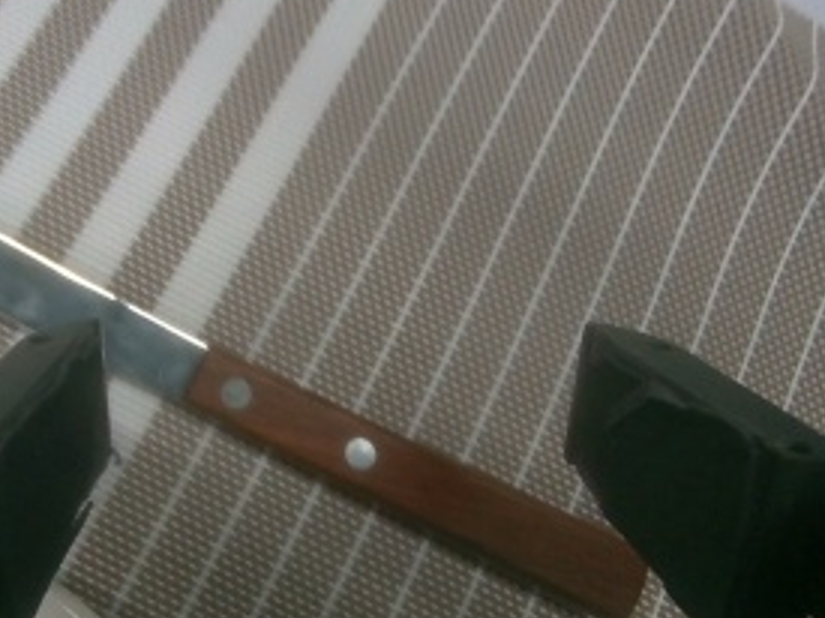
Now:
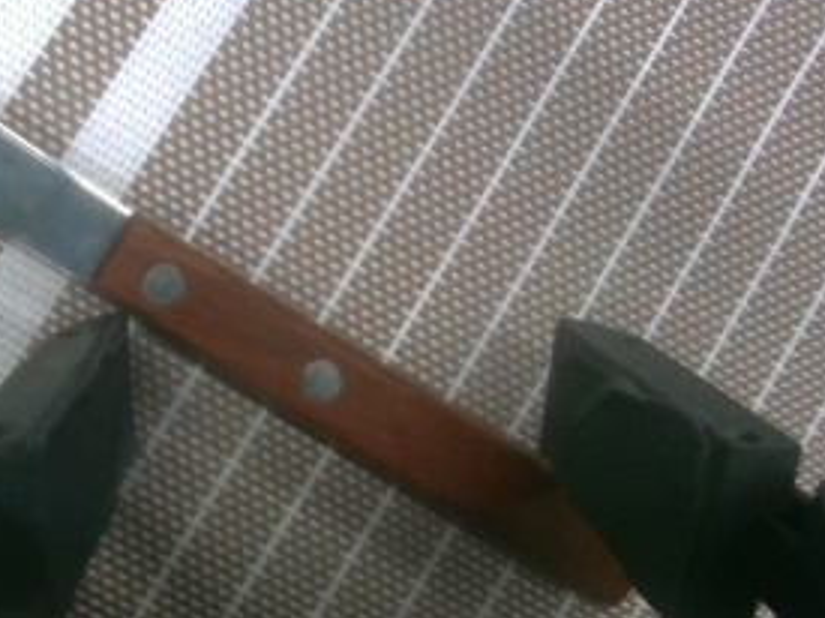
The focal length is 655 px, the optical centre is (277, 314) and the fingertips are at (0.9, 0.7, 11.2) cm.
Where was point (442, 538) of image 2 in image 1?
[469, 586]
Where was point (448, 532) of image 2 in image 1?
[473, 580]
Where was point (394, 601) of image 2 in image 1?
out of view
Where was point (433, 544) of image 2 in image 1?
[462, 592]
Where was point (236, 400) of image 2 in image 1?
[294, 482]
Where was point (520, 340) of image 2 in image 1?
[510, 419]
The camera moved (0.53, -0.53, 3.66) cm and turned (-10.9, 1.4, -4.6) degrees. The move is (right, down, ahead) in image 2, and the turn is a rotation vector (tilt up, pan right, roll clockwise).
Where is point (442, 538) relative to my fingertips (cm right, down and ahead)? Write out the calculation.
Same point in image 1: (469, 586)
Lens distortion: small
With the camera's turn undone = (469, 586) rotated by (10.9, -1.4, 4.6) degrees = (425, 461)
Disparity in y = 461 − 538 = -77 px
Pixels from centre = 461 − 314 = 147 px
Depth = (focal length × move down − pixels from centre × move ahead) / disparity = (655 × (-0.53) − 147 × 3.66) / (-77) = (-347.15 − 538.02) / (-77) = -885.17 / (-77) = 11.5 cm
Right of the camera = (x − centre x) × depth / focal length = (442 − 277) × 11.5 / 655 = 2.9 cm
Down from the camera = (y − centre y) × depth / focal length = (538 − 314) × 11.5 / 655 = 3.9 cm
Offset = (right, down, depth) − fingertips = (2.9, 3.9, 11.5) − (0.9, 0.7, 11.2) = (2.0, 3.2, 0.3) cm
If I closed now, would that point be between the fingertips? no
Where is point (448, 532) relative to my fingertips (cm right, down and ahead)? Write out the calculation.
Same point in image 1: (473, 580)
Lens distortion: small
With the camera's turn undone = (473, 580) rotated by (10.9, -1.4, 4.6) degrees = (429, 456)
Disparity in y = 456 − 532 = -76 px
Pixels from centre = 456 − 314 = 142 px
Depth = (focal length × move down − pixels from centre × move ahead) / disparity = (655 × (-0.53) − 142 × 3.66) / (-76) = (-347.15 − 519.72) / (-76) = -866.87 / (-76) = 11.4 cm
Right of the camera = (x − centre x) × depth / focal length = (448 − 277) × 11.4 / 655 = 3.0 cm
Down from the camera = (y − centre y) × depth / focal length = (532 − 314) × 11.4 / 655 = 3.8 cm
Offset = (right, down, depth) − fingertips = (3.0, 3.8, 11.4) − (0.9, 0.7, 11.2) = (2.1, 3.1, 0.2) cm
If I closed now, would that point be between the fingertips? no
